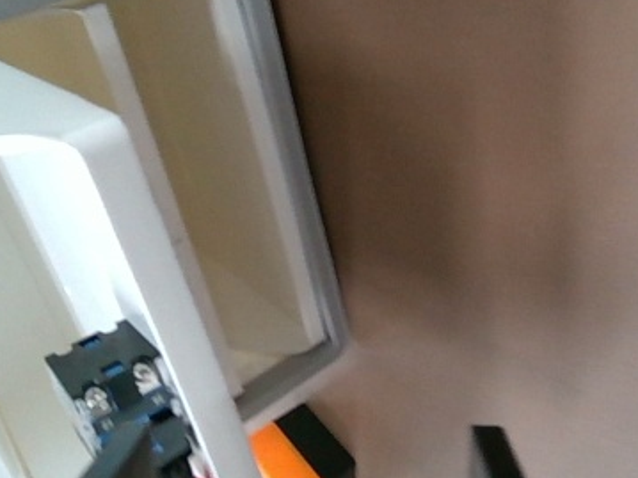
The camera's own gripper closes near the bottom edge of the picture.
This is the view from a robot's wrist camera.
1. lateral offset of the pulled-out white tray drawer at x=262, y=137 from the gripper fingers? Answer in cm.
Left 4.3 cm.
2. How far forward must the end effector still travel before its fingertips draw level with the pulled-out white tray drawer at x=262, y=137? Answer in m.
0.238 m.
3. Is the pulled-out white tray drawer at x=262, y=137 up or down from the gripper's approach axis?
Up.
